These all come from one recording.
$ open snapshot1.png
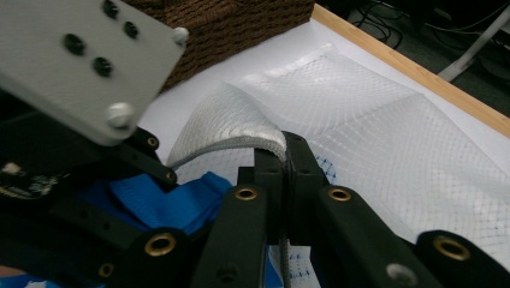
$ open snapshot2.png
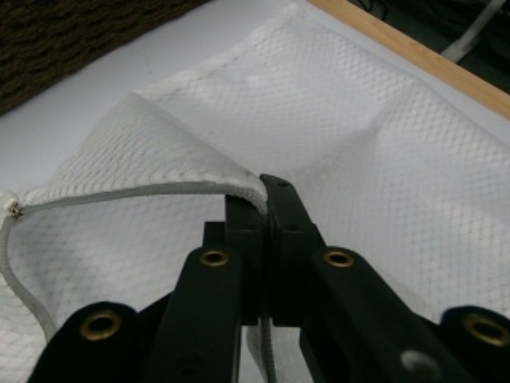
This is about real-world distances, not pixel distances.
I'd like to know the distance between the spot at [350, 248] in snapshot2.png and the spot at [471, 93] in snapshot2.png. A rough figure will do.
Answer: about 9 in
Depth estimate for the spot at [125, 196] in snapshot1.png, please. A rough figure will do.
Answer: about 5 in
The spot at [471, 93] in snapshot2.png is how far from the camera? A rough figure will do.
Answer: about 13 in
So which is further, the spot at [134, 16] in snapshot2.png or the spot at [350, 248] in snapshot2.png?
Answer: the spot at [134, 16] in snapshot2.png
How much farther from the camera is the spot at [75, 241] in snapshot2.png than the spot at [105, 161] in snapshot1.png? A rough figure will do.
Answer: 4 in
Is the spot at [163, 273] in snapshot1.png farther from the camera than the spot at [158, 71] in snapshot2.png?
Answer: no
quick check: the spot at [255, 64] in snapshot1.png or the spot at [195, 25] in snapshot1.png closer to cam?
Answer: the spot at [195, 25] in snapshot1.png
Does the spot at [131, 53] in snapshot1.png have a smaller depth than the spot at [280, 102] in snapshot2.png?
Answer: yes
